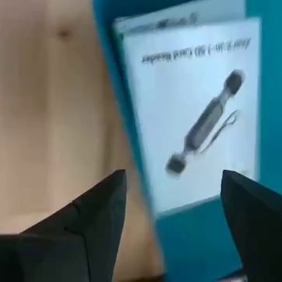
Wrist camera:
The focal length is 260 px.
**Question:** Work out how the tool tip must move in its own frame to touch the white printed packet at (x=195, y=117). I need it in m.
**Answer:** Right: 0.02 metres; up: 0.01 metres; forward: 0.07 metres.

